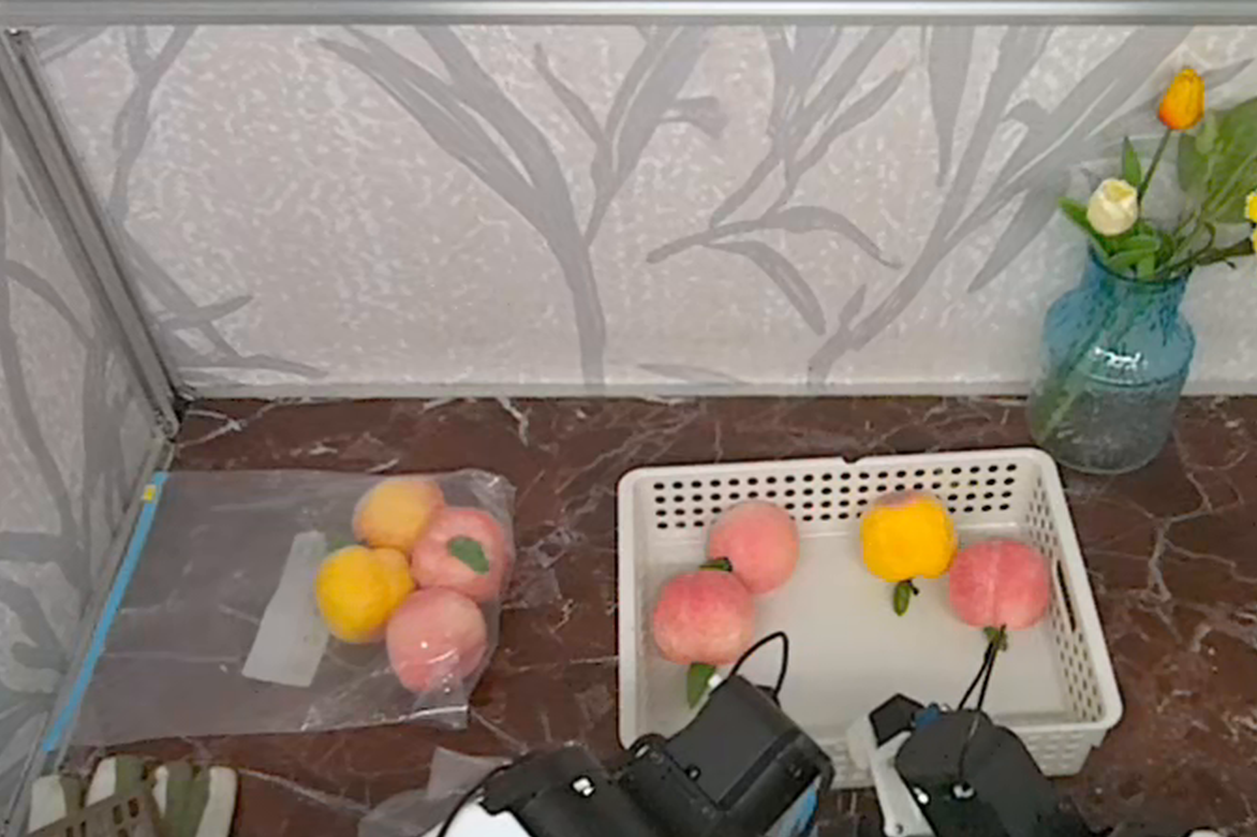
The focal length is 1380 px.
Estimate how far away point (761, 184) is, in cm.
111.3
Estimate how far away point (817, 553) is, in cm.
111.3
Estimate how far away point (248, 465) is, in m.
1.18
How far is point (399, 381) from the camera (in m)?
1.27
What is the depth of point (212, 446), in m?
1.22
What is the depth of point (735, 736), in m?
0.63
